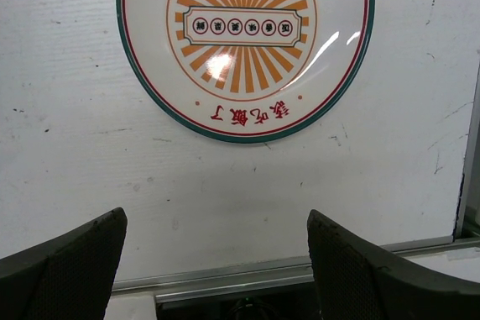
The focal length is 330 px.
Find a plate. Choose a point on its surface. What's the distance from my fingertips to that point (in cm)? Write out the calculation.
Where the fingertips would meet: pixel (215, 217), depth ≈ 14.9 cm
Plate: pixel (247, 57), depth ≈ 27.6 cm
Forward = object depth - fingertip depth = 27.6 - 14.9 = 12.7 cm
Right of the fingertips ≈ 2.1 cm
Down from the fingertips ≈ -12.0 cm
Total distance = sqrt(forward^2 + right^2 + down^2) = sqrt(12.7^2 + 2.1^2 + (-12.0)^2) = 17.6 cm
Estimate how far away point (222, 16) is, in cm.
26.4
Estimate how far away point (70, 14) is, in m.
0.26
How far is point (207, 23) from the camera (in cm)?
26.4
